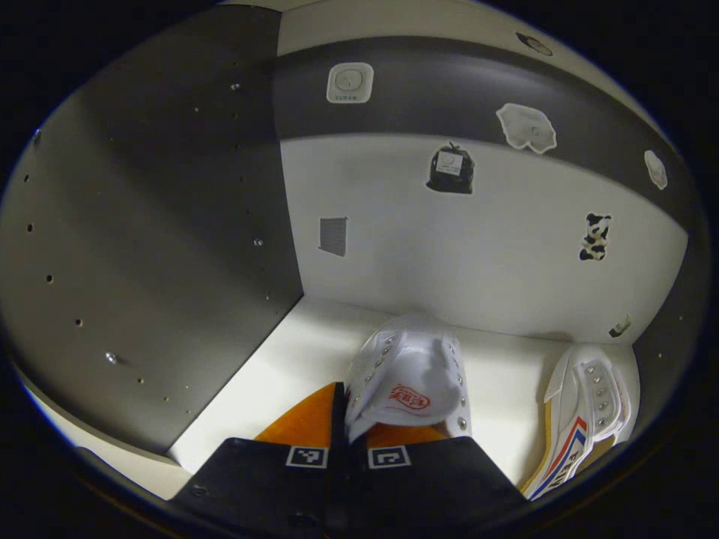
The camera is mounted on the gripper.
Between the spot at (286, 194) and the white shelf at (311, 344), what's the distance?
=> 0.175 metres
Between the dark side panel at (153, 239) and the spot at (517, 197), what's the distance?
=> 0.245 metres
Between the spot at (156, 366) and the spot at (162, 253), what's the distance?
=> 0.086 metres
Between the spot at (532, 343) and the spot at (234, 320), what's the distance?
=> 0.321 metres
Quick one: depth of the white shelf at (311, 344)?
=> 0.236 metres
